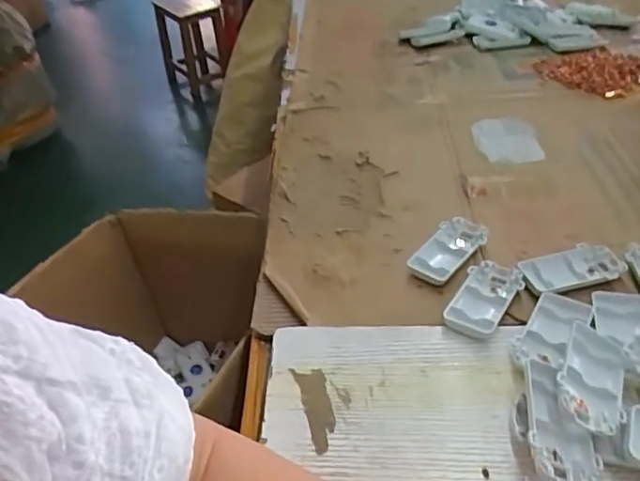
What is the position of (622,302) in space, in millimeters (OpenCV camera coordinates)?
(267, 54, 500)

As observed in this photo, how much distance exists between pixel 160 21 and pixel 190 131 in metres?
0.383

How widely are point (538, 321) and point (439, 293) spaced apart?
93 mm

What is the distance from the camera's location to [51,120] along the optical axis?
1722mm

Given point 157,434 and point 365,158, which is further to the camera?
point 365,158

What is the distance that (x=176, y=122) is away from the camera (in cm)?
201.3

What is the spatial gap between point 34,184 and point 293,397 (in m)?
1.532

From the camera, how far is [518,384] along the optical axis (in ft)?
1.497

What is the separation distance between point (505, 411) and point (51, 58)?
231.6cm

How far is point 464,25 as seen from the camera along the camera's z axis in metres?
0.979

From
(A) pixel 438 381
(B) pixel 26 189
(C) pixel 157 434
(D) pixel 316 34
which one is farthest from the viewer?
(B) pixel 26 189

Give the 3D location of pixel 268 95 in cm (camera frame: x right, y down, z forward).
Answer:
(-13.3, -37.8, 147.7)

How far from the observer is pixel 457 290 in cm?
53.6

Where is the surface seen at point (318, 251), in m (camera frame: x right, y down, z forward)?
(-0.002, 0.012, 0.609)

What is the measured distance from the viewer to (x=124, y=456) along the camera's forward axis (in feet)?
0.914

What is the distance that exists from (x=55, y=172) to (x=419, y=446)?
63.50 inches

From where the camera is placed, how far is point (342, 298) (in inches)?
22.08

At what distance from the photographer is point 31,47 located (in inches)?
69.54

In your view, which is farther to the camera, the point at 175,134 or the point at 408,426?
the point at 175,134

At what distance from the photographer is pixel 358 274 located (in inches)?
22.80

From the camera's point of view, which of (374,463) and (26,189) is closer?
(374,463)

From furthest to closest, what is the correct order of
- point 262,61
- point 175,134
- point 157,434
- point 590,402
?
point 175,134
point 262,61
point 590,402
point 157,434

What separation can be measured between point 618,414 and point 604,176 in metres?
0.353
